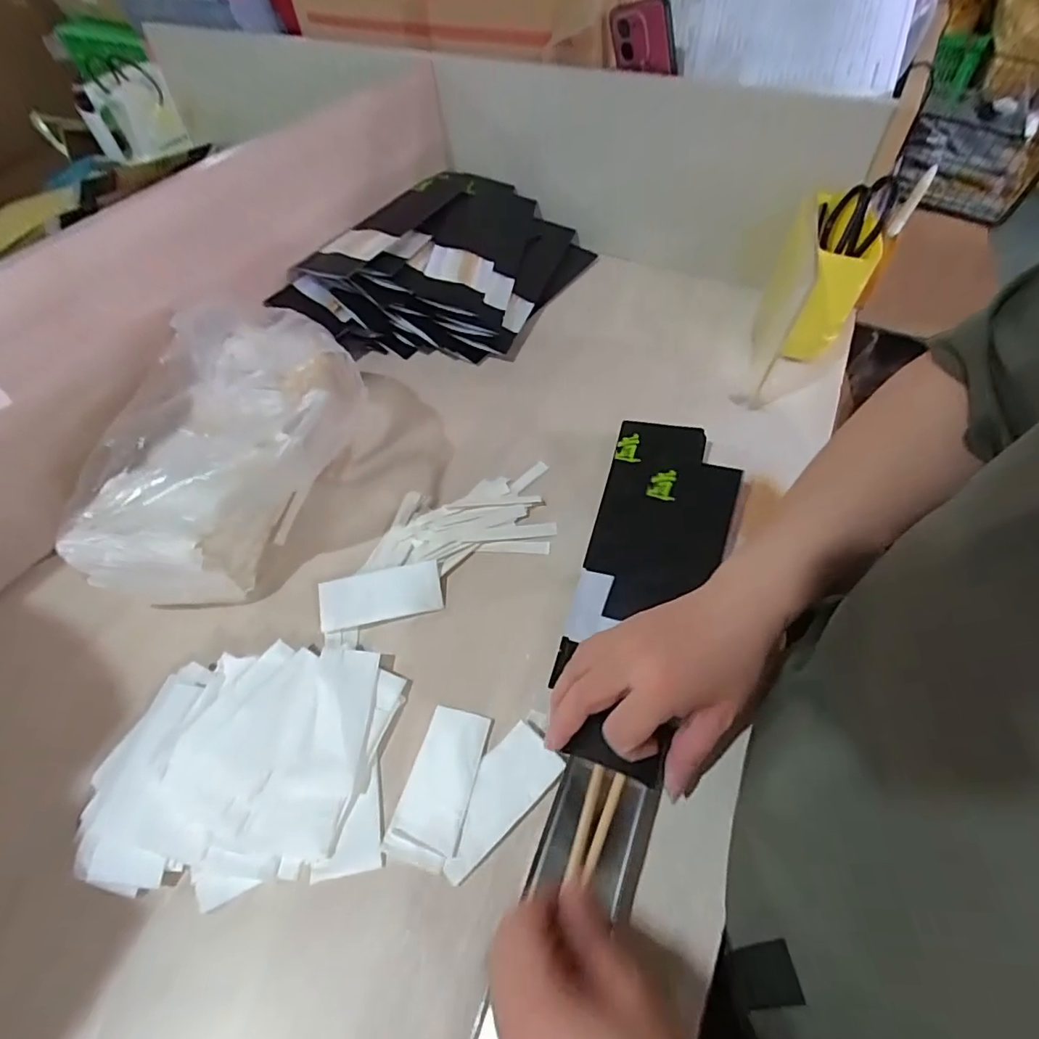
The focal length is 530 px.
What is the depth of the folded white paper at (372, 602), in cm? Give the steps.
Opposite edges: (318, 609), (441, 584)
Real span ≈ 10.3 cm
Span in pixels = √((441 - 318)² + (609 - 584)²) = 126 px
Distance from the camera = focal length · real span / span in pixels = 530 · 10.3 / 126 = 43.3 cm
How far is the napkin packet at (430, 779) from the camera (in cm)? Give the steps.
Opposite edges: (460, 710), (413, 865)
Real span ≈ 11.1 cm
Span in pixels = √((460 - 413)² + (865 - 710)²) = 162 px
Distance from the camera = focal length · real span / span in pixels = 530 · 11.1 / 162 = 36.3 cm
